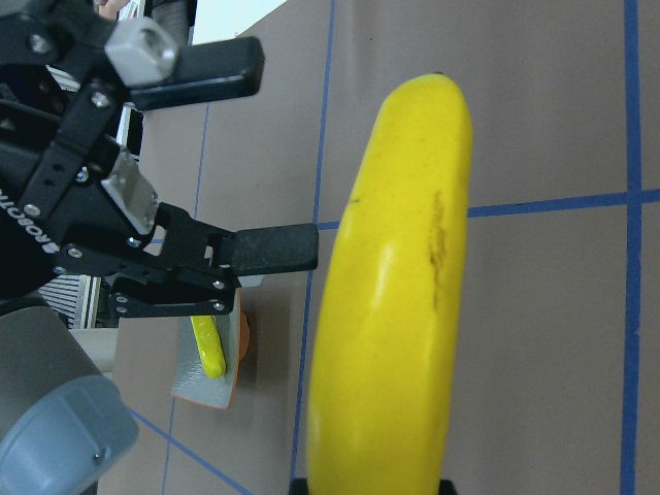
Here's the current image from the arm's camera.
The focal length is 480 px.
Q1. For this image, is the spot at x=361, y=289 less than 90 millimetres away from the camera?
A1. Nope

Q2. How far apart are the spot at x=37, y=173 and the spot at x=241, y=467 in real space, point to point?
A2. 649 millimetres

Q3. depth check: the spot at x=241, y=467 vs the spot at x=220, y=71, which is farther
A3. The spot at x=241, y=467

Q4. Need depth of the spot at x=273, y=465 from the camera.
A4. 674 millimetres

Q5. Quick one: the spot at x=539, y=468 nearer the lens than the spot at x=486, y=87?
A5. Yep

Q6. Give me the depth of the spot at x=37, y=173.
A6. 203 millimetres

